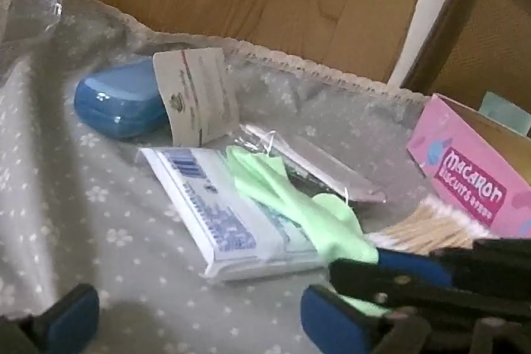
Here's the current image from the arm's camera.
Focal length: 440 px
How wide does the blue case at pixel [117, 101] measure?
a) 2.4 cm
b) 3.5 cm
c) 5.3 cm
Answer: c
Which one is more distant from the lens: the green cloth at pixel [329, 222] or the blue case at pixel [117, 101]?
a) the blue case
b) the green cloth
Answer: a
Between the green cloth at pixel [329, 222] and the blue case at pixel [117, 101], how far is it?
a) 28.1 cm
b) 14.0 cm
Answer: b
